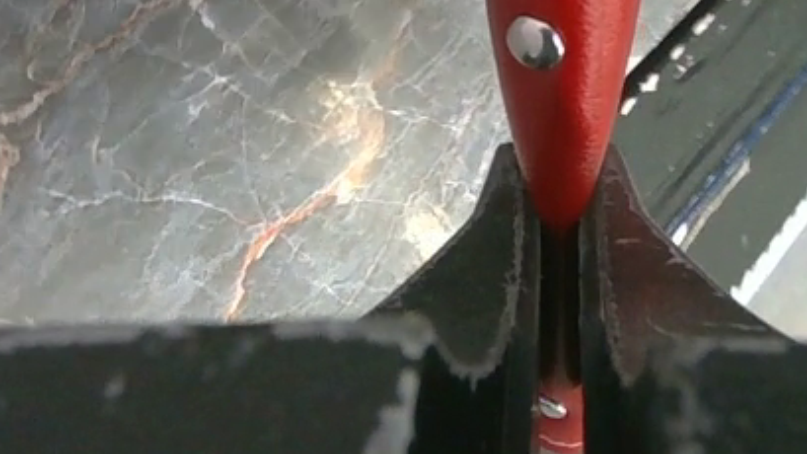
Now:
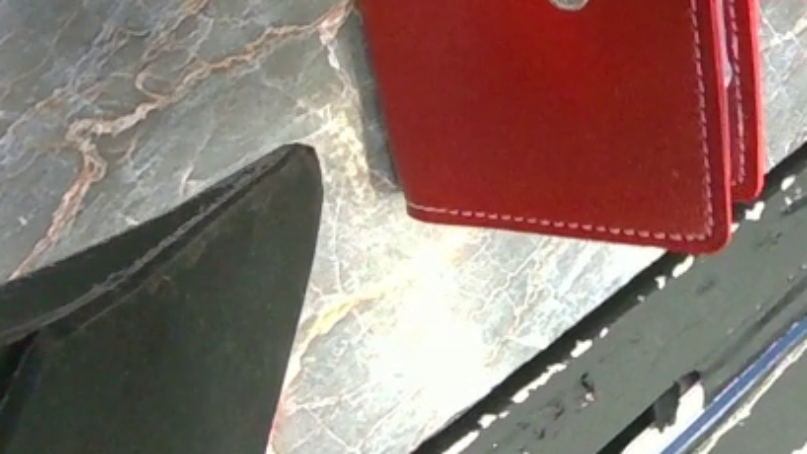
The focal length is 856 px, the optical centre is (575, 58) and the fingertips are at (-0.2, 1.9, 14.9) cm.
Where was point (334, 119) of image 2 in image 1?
[221, 73]
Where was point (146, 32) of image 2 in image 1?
[25, 29]
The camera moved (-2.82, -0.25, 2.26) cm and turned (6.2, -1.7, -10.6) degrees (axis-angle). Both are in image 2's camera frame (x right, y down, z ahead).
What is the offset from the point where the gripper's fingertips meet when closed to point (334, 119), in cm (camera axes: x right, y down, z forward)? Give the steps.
Match in image 1: (221, 73)
Lens distortion: small
Without the rotation = (221, 73) rotated by (-6.2, 1.7, 10.6) degrees = (244, 102)
Disparity in x = 244 - 334 = -90 px
Pixels from centre = 244 - 575 = -331 px
Depth = (focal length * move right - pixels from centre * move ahead) / disparity = (856 * (-2.82) - (-331) * 2.26) / (-90) = (-2413.92 - (-748.06)) / (-90) = -1665.86 / (-90) = 18.5 cm
Right of the camera = (x - centre x) * depth / focal length = (334 - 575) * 18.5 / 856 = -5.2 cm
Down from the camera = (y - centre y) * depth / focal length = (119 - 58) * 18.5 / 856 = 1.3 cm
Offset = (right, down, depth) - fingertips = (-5.2, 1.3, 18.5) - (-0.2, 1.9, 14.9) = (-5.0, -0.6, 3.6) cm
Between the fingers? no
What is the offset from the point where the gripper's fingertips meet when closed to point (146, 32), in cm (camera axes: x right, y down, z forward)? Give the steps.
Match in image 1: (25, 29)
Lens distortion: small
Without the rotation = (25, 29) rotated by (-6.2, 1.7, 10.6) degrees = (68, 25)
Disparity in x = 68 - 146 = -78 px
Pixels from centre = 68 - 575 = -507 px
Depth = (focal length * move right - pixels from centre * move ahead) / disparity = (856 * (-2.82) - (-507) * 2.26) / (-78) = (-2413.92 - (-1145.82)) / (-78) = -1268.1 / (-78) = 16.3 cm
Right of the camera = (x - centre x) * depth / focal length = (146 - 575) * 16.3 / 856 = -8.2 cm
Down from the camera = (y - centre y) * depth / focal length = (32 - 58) * 16.3 / 856 = -0.5 cm
Offset = (right, down, depth) - fingertips = (-8.2, -0.5, 16.3) - (-0.2, 1.9, 14.9) = (-8.0, -2.4, 1.4) cm
Between the fingers? no
